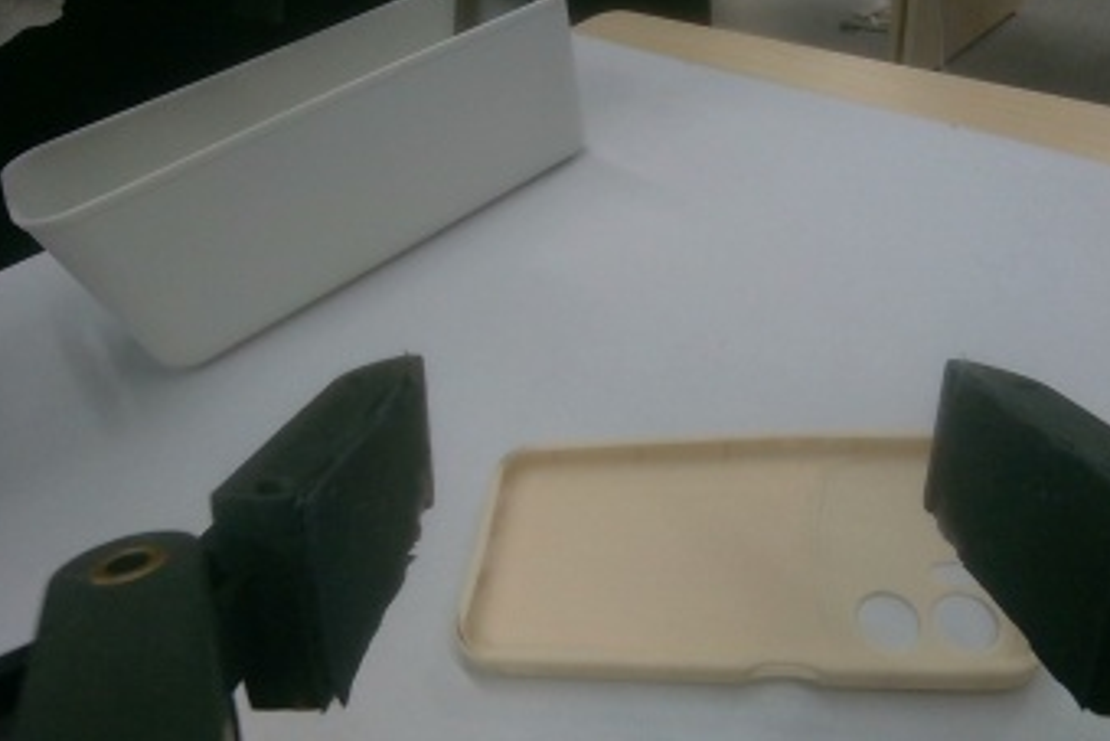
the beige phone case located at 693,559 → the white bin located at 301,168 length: 24.8 cm
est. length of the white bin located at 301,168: 25.6 cm
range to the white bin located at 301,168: 32.6 cm
